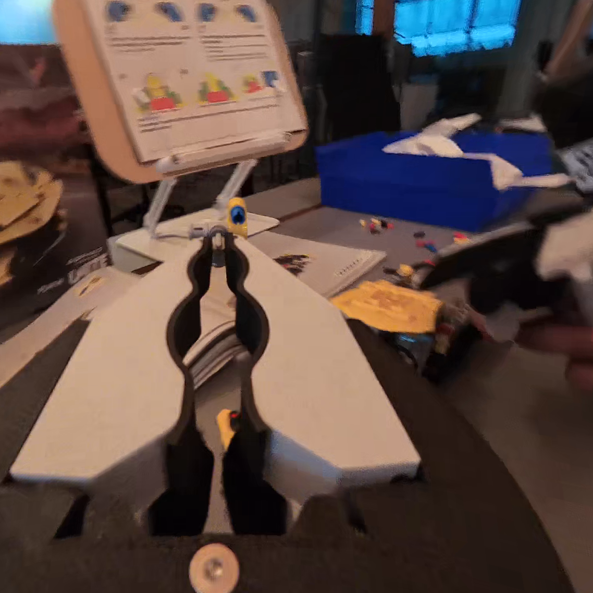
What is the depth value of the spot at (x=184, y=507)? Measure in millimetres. Roughly 229 millimetres
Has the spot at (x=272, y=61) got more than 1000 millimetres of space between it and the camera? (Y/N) N
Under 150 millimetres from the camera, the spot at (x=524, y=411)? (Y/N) N
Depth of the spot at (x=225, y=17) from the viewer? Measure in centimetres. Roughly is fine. Roughly 55 centimetres
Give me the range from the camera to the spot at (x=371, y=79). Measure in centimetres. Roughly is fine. Roughly 166 centimetres
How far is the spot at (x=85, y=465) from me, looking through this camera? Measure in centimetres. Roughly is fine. Roughly 6 centimetres
